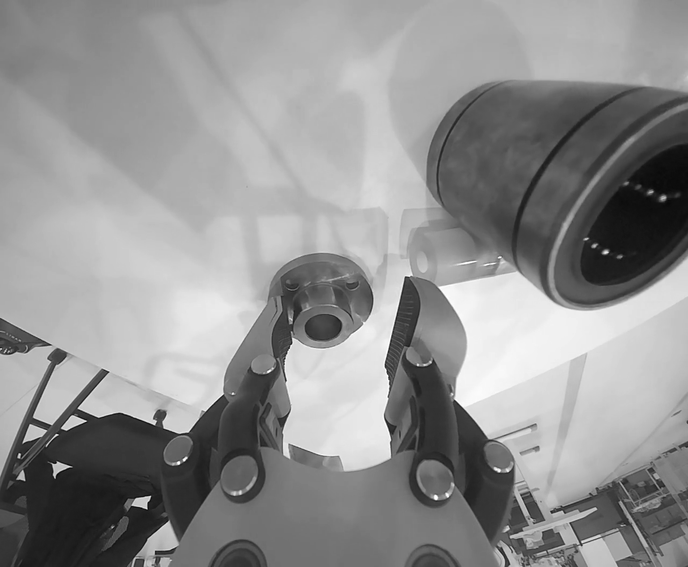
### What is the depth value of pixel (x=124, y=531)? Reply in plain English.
854 millimeters, roughly.

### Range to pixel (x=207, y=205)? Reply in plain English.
I'd estimate 114 millimeters.

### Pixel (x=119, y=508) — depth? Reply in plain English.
I'd estimate 860 millimeters.

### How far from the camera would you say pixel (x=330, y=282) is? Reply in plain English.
It's about 138 millimeters away.

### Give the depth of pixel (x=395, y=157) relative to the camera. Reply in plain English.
Around 115 millimeters.

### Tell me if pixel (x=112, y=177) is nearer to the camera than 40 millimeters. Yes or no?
no

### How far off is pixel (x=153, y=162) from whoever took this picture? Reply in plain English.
Depth: 100 millimeters.

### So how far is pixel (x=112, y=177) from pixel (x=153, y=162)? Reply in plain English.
18 millimeters or so.

